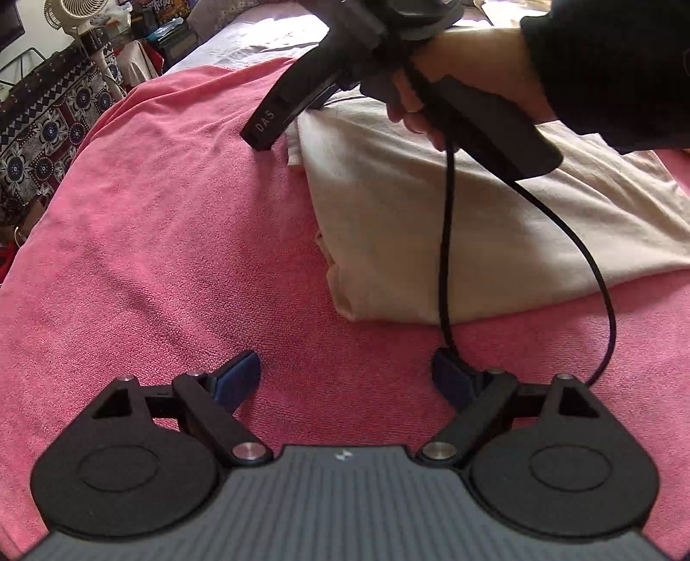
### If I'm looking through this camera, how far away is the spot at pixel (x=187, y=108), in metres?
Approx. 0.309 m

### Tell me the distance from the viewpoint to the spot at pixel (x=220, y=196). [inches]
Approx. 9.0 in

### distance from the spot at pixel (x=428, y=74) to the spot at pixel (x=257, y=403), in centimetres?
Approx. 18.2 cm

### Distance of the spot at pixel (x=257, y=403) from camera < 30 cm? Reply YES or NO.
YES

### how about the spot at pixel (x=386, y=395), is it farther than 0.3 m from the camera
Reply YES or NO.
NO

